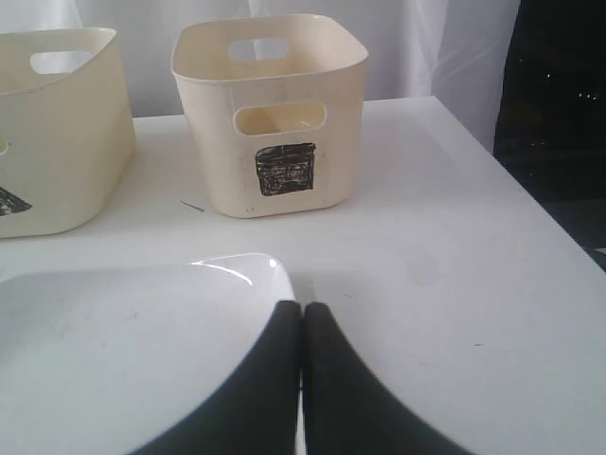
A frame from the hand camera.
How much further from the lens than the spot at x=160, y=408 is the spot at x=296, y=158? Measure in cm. 12.1cm behind.
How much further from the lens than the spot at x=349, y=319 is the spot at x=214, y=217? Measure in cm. 12.6cm behind.
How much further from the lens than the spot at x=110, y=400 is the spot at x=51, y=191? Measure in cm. 13.2cm behind.
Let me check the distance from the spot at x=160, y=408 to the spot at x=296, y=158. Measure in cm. That's roughly 22.3cm.
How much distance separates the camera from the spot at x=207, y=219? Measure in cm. The depth is 46.9cm.
